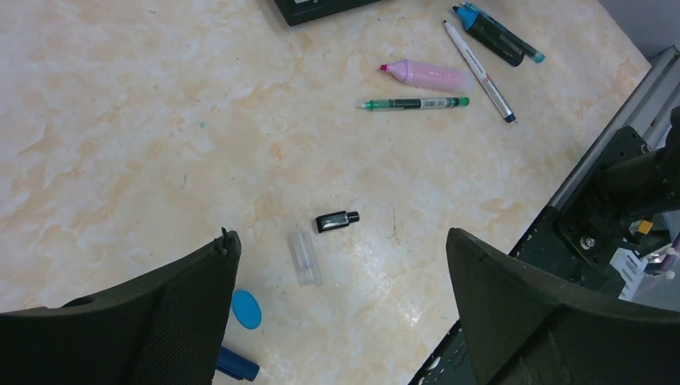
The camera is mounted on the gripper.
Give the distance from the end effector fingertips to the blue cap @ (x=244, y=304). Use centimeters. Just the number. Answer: 10.8
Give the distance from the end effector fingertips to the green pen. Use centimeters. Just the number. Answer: 23.4
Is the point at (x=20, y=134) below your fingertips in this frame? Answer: no
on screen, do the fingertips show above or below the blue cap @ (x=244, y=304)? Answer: above
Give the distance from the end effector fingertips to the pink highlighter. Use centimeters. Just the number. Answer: 23.7
